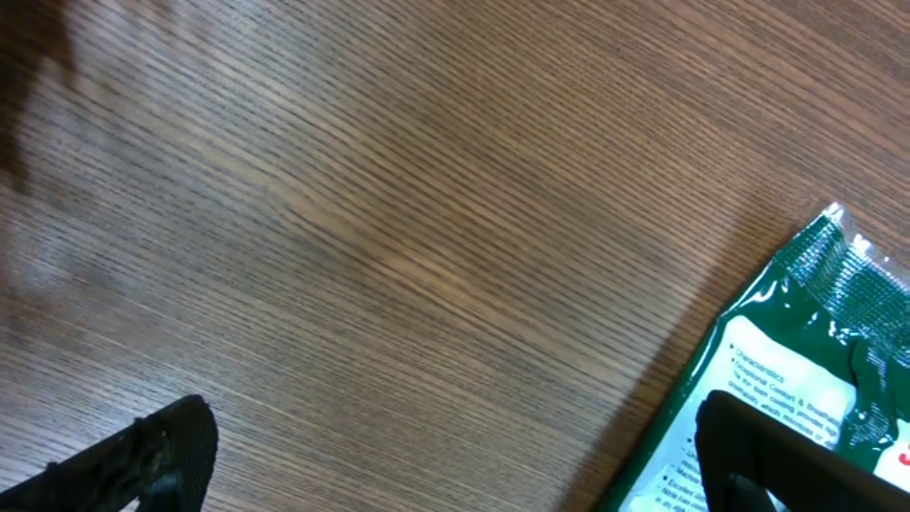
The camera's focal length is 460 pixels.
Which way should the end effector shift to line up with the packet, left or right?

right

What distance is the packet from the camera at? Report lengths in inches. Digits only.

6.6

